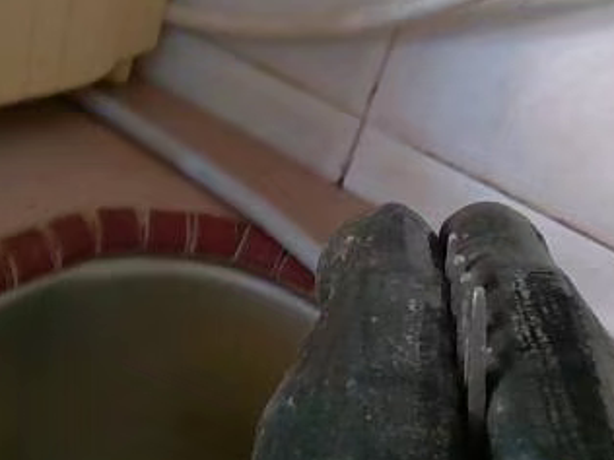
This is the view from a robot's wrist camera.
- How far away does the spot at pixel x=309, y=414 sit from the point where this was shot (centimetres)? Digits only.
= 6.0
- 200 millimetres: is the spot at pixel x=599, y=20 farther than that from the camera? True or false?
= True.
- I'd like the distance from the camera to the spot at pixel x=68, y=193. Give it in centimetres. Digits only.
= 31.2
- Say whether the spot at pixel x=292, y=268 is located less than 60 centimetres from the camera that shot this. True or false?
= True.
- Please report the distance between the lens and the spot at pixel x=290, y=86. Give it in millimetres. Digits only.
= 388
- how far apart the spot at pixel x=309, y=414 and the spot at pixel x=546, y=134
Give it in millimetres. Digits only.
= 301
